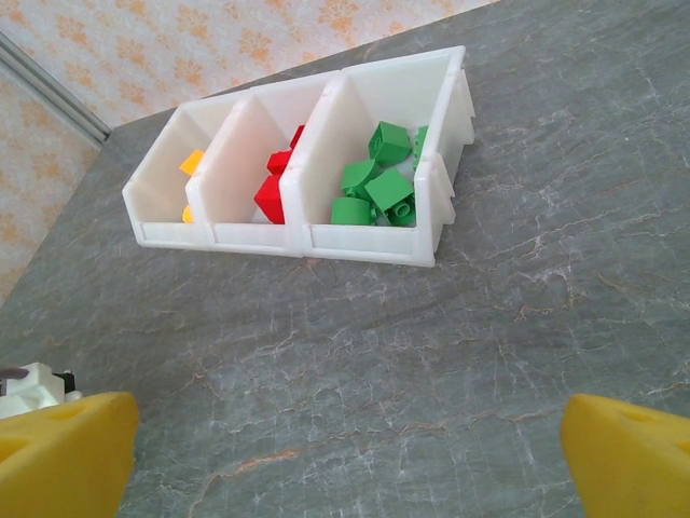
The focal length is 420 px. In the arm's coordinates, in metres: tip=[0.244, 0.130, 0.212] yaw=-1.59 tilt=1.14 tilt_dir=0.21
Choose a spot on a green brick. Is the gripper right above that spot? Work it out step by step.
Green brick: pixel (350, 210)
Spot straight below the gripper: (505, 502)
Offset right in the image ≈ -0.078 m
Offset up in the image ≈ 0.221 m
Image right, in the arm's axes = (cos(yaw), sin(yaw)) = (cos(-1.59), sin(-1.59)) = (-0.019, -1.000)
Image up, in the arm's axes = (-sin(yaw), cos(yaw)) = (1.000, -0.019)
Move = offset right × image right + offset up × image up = -0.078 × (-0.019, -1.000) + 0.221 × (1.000, -0.019) = (0.222, 0.074) m
Target = tip + move = (0.244, 0.130) + (0.222, 0.074) = (0.466, 0.204) m
Distance to move = √(0.222² + 0.074²) = 0.234 m
Lined up (within 0.02 m)? 0.234 ≥ 0.02, so no
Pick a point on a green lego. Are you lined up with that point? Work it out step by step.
Green lego: pixel (389, 145)
Spot straight below the gripper: (505, 502)
Offset right in the image ≈ -0.040 m
Offset up in the image ≈ 0.291 m
Image right, in the arm's axes = (cos(yaw), sin(yaw)) = (cos(-1.59), sin(-1.59)) = (-0.019, -1.000)
Image up, in the arm's axes = (-sin(yaw), cos(yaw)) = (1.000, -0.019)
Move = offset right × image right + offset up × image up = -0.040 × (-0.019, -1.000) + 0.291 × (1.000, -0.019) = (0.292, 0.034) m
Target = tip + move = (0.244, 0.130) + (0.292, 0.034) = (0.536, 0.164) m
Distance to move = √(0.292² + 0.034²) = 0.294 m
Lined up (within 0.02 m)? 0.294 ≥ 0.02, so no
